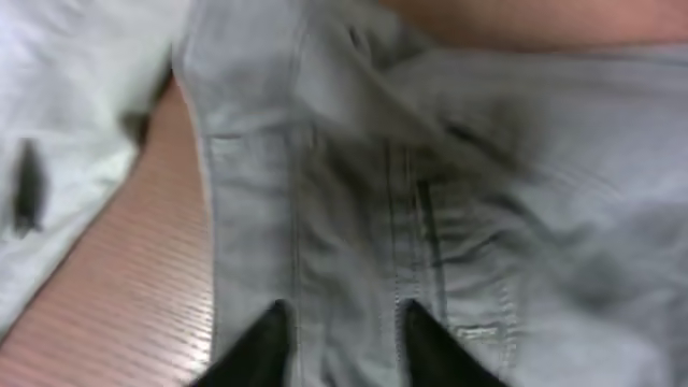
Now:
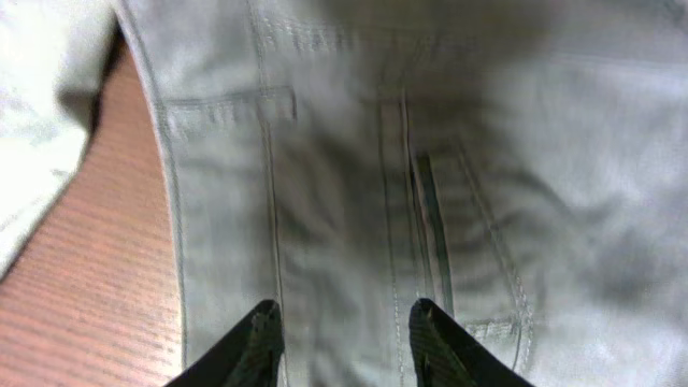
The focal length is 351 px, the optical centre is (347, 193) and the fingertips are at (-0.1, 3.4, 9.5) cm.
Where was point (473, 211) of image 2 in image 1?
[465, 229]
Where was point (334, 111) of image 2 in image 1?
[347, 140]
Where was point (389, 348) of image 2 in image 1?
[390, 348]
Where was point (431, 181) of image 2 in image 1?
[429, 204]
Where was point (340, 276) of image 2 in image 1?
[349, 282]
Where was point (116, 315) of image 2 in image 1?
[148, 311]
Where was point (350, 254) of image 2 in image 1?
[359, 263]
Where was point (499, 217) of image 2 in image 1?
[488, 235]
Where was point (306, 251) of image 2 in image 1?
[321, 259]
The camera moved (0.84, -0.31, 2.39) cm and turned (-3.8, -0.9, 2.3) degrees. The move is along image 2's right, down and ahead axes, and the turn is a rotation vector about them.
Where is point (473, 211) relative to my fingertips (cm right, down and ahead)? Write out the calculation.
In image 1: (465, 229)
Lens distortion: small
Corrected for the turn = (465, 229) rotated by (3.8, 0.9, -2.3) degrees = (472, 201)
Shift in y = 201 − 211 = -10 px
Pixels from centre = 201 − 193 = 8 px
Depth = (focal length × move down − pixels from centre × move ahead) ÷ shift = (351 × (-0.31) − 8 × 2.39) ÷ (-10) = (-108.81 − 19.12) ÷ (-10) = -127.93 ÷ (-10) = 12.8 cm
Right of the camera = (x − centre x) × depth ÷ focal length = (473 − 347) × 12.8 ÷ 351 = 4.6 cm
Down from the camera = (y − centre y) × depth ÷ focal length = (211 − 193) × 12.8 ÷ 351 = 0.7 cm
Offset = (right, down, depth) − fingertips = (4.6, 0.7, 12.8) − (-0.1, 3.4, 9.5) = (4.7, -2.7, 3.3) cm
Between the fingers? no
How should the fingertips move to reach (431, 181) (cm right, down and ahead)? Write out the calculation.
In image 1: (429, 204)
Lens distortion: small
Corrected for the turn = (429, 204) rotated by (3.8, 0.9, -2.3) degrees = (435, 177)
Shift in x = 435 − 431 = 4 px, too small to triangulate
Estimated depth ≈ 13.3 cm
Right of the camera = (x − centre x) × depth ÷ focal length = (431 − 347) × 13.3 ÷ 351 = 3.2 cm
Down from the camera = (y − centre y) × depth ÷ focal length = (181 − 193) × 13.3 ÷ 351 = -0.5 cm
Offset = (right, down, depth) − fingertips = (3.2, -0.5, 13.3) − (-0.1, 3.4, 9.5) = (3.3, -3.9, 3.8) cm
Between the fingers? no
